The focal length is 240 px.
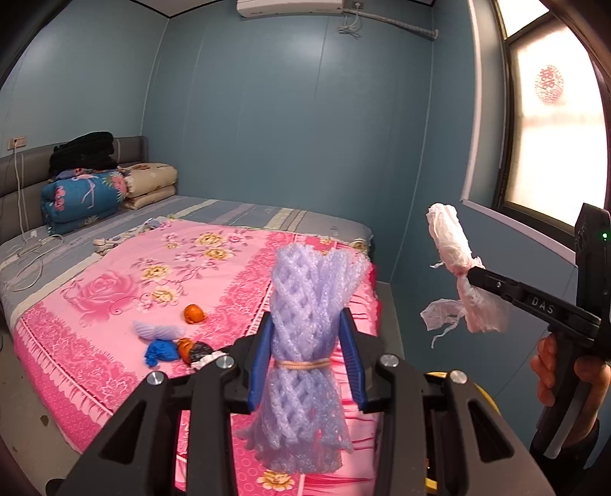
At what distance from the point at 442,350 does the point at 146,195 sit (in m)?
2.205

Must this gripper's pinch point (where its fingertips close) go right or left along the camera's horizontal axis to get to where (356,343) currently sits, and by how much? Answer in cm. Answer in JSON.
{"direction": "right", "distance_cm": 2.1}

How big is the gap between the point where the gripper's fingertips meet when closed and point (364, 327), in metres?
0.558

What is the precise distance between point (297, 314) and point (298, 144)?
1811 mm

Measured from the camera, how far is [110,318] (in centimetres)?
48.7

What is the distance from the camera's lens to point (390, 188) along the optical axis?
165.9 cm

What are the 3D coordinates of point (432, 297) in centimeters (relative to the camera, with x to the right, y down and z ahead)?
(62.3, 18.6, 102.4)

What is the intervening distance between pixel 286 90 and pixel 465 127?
1362 millimetres

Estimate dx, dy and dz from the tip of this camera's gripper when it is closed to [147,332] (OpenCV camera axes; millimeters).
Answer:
(-375, 138, 315)

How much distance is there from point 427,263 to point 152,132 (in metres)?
2.761

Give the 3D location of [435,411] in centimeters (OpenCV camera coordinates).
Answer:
(4.6, 5.4, 6.1)

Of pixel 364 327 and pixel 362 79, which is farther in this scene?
pixel 362 79

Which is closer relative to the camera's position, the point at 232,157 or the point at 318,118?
the point at 318,118

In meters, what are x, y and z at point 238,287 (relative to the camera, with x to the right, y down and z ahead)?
(-0.217, 0.092, 0.738)

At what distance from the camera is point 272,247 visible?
1.043 meters

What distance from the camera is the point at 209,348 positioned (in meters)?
0.466

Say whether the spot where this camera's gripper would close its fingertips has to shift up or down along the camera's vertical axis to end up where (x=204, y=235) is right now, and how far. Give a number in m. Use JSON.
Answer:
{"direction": "up", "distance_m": 0.148}

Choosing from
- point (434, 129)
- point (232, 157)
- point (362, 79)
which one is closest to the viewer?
point (434, 129)

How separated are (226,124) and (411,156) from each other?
1.540m

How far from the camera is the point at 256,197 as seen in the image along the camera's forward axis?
190.2cm

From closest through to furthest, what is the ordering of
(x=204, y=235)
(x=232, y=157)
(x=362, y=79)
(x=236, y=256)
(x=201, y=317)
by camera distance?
(x=201, y=317)
(x=236, y=256)
(x=204, y=235)
(x=362, y=79)
(x=232, y=157)

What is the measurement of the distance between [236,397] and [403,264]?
5.816ft

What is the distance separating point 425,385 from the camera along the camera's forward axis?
0.067 meters

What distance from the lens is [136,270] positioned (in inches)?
28.63

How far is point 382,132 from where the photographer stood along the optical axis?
1507mm

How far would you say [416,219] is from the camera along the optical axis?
1500mm

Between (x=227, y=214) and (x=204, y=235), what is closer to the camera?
(x=204, y=235)
